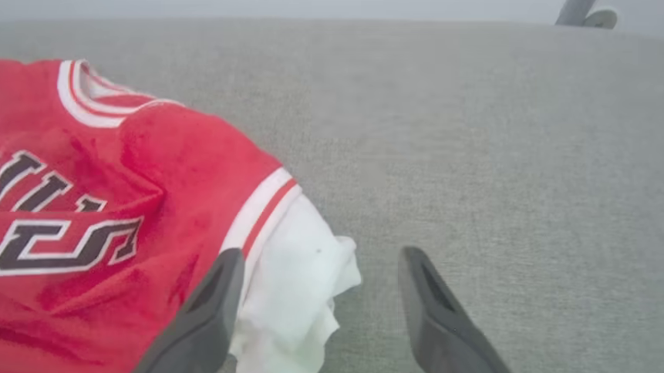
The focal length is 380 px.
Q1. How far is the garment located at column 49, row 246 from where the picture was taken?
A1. 15.8 cm

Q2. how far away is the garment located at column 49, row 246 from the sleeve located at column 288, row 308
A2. 10.8 cm

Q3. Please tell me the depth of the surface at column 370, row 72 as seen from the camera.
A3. 30.2 cm

